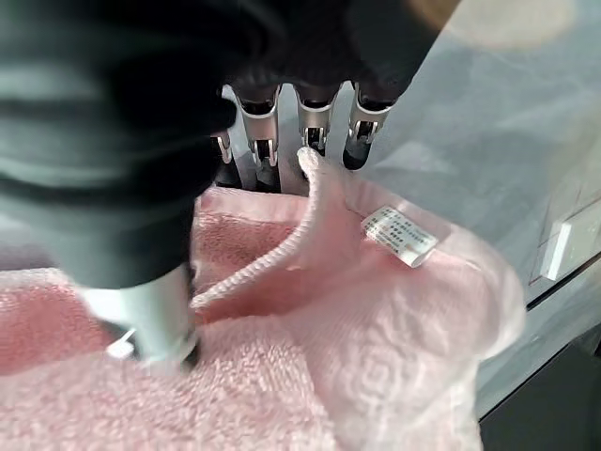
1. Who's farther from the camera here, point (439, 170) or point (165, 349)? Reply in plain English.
Farther: point (439, 170)
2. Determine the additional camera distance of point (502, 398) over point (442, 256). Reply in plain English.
Roughly 33.5 centimetres.
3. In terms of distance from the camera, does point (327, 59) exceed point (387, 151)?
no
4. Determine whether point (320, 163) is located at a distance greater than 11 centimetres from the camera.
yes
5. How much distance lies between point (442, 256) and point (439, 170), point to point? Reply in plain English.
About 10.0 centimetres.
